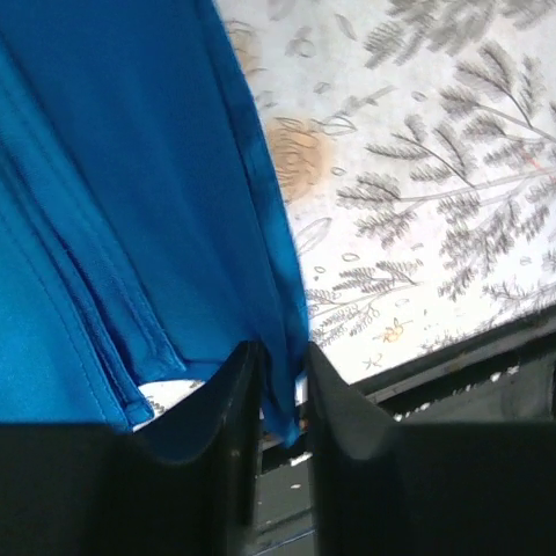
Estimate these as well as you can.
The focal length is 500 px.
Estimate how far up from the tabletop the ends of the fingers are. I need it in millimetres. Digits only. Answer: 50
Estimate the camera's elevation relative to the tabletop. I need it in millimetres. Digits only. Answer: 164
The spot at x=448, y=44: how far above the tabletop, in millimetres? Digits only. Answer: 0
